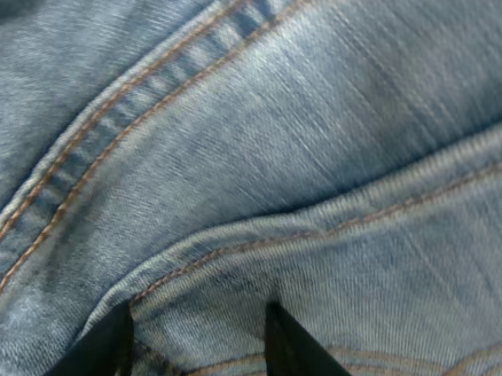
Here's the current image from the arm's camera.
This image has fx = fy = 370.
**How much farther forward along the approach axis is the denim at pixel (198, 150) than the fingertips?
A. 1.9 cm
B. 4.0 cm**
A

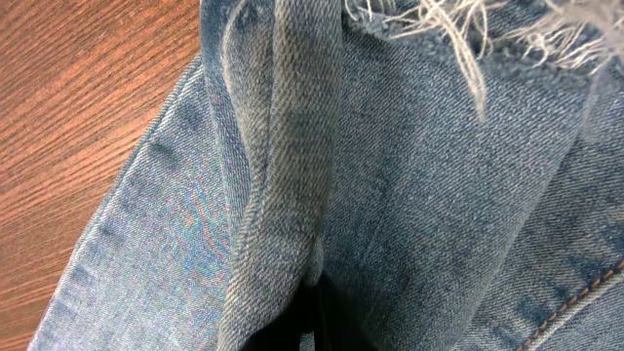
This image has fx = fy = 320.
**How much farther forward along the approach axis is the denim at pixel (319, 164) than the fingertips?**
0.9 cm.

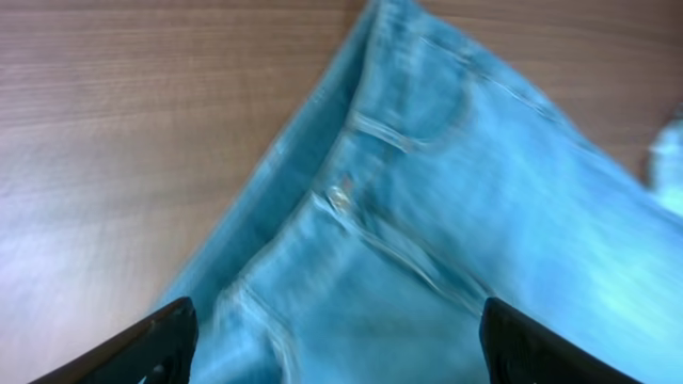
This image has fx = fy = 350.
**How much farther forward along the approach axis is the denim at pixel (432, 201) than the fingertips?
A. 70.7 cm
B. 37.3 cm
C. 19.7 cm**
C

